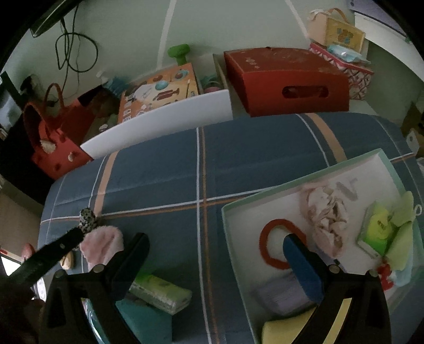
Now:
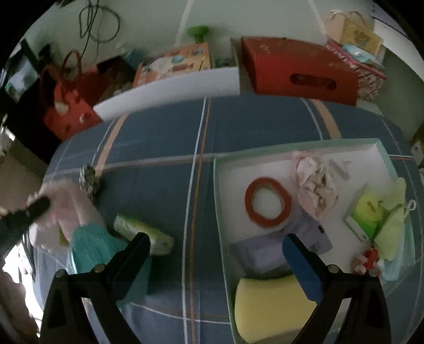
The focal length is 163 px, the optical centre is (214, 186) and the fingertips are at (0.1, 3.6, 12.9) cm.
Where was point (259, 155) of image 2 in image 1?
[268, 194]
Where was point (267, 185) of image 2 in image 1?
[280, 227]
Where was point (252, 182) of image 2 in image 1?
[265, 226]
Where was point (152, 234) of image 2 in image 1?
[170, 295]
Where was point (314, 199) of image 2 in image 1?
[330, 238]
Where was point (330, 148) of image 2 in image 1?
[336, 171]
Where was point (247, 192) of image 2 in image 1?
[260, 238]
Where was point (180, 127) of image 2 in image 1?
[176, 167]
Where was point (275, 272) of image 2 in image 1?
[298, 310]
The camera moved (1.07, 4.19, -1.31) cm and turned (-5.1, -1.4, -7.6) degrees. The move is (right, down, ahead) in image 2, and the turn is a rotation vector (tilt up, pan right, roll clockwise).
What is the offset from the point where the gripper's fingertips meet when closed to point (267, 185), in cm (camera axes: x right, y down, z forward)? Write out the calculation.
Match in image 1: (280, 227)
Lens distortion: too large to triangulate
Estimated depth ≈ 18.8 cm
Right of the camera ≈ 6.3 cm
Down from the camera ≈ -0.1 cm
Offset = (right, down, depth) - fingertips = (6.3, -0.1, 18.8) - (0.1, 3.6, 12.9) = (6.2, -3.7, 5.9) cm
Between the fingers? no
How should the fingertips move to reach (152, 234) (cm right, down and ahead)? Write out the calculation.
Match in image 1: (170, 295)
Lens distortion: too large to triangulate
Estimated depth ≈ 15.5 cm
Right of the camera ≈ -6.4 cm
Down from the camera ≈ 5.0 cm
Offset = (right, down, depth) - fingertips = (-6.4, 5.0, 15.5) - (0.1, 3.6, 12.9) = (-6.5, 1.4, 2.6) cm
Between the fingers? no
